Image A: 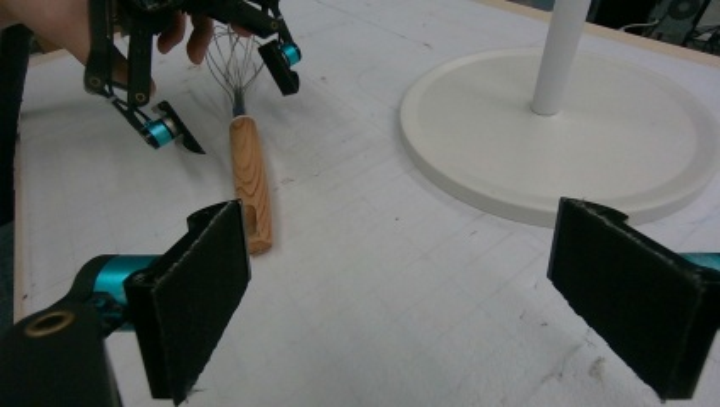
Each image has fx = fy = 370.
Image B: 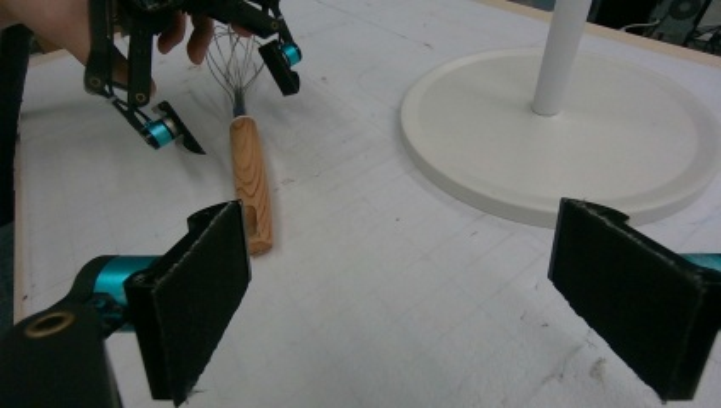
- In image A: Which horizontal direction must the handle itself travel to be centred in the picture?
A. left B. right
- B
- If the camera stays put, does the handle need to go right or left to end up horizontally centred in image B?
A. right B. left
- A
